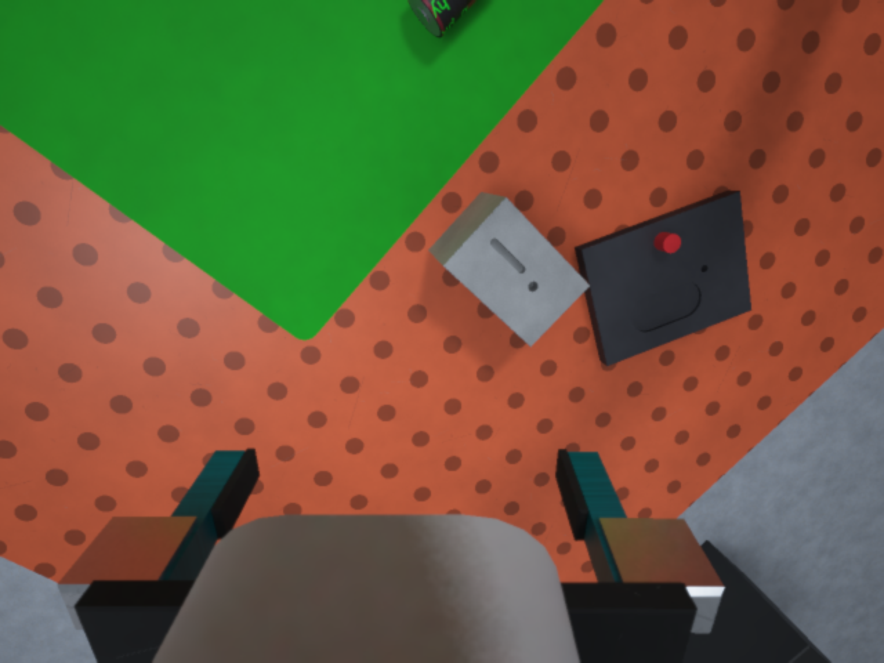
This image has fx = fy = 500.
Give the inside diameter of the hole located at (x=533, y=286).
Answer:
Approximately 7 millimeters
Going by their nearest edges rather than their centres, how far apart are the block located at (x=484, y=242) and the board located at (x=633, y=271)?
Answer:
Approximately 20 millimeters
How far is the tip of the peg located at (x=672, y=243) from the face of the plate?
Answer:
Approximately 13 millimeters
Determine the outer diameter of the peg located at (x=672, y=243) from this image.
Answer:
Approximately 15 millimeters
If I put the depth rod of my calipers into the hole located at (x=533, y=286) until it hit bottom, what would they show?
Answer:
Approximately 9 millimeters
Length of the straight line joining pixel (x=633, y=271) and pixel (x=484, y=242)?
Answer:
Approximately 153 millimeters
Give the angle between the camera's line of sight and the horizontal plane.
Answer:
Approximately 69°
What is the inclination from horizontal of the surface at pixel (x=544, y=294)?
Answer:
Approximately 1°
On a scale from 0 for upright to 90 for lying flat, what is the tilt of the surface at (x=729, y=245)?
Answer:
Approximately 90°
